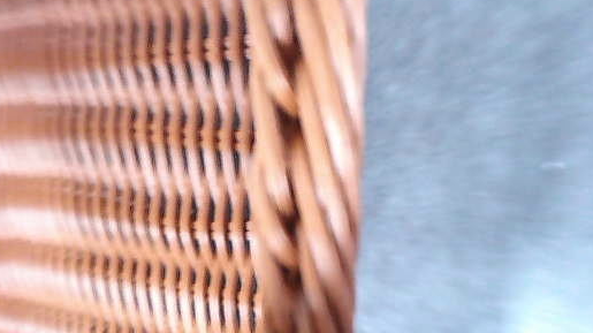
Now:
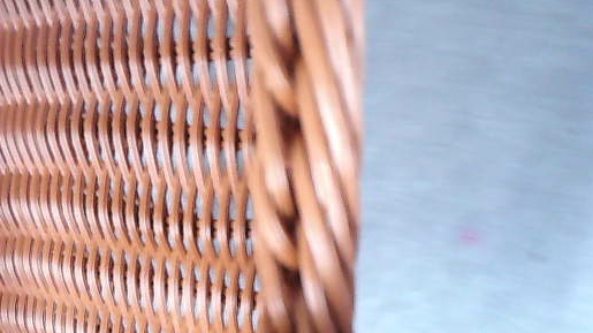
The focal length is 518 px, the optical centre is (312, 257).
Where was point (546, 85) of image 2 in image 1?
[435, 246]
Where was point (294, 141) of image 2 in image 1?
moved
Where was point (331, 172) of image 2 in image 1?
moved
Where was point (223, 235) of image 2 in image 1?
moved
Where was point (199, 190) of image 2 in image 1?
moved
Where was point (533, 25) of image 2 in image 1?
[387, 144]
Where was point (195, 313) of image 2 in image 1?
moved
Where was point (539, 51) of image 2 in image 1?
[409, 187]
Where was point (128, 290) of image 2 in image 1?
moved
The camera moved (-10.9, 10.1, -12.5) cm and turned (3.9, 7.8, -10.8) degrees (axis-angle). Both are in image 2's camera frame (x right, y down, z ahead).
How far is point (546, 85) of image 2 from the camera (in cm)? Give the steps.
Match in image 1: (435, 246)
Lens distortion: small
Without the rotation = (435, 246) rotated by (-3.9, -7.8, 10.8) degrees = (360, 297)
Disparity in y = 297 − 85 = 212 px
Pixels from centre = 297 − 257 = 40 px
Depth = (focal length × move down − pixels from centre × move ahead) ÷ disparity = (518 × 10.1 − 40 × (-12.5)) ÷ 212 = (5231.8 − (-500)) ÷ 212 = 5731.8 ÷ 212 = 27.0 cm
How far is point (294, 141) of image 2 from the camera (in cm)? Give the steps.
Match in image 1: it moved, so can't triangulate
Depth by eye ≈ 7.6 cm
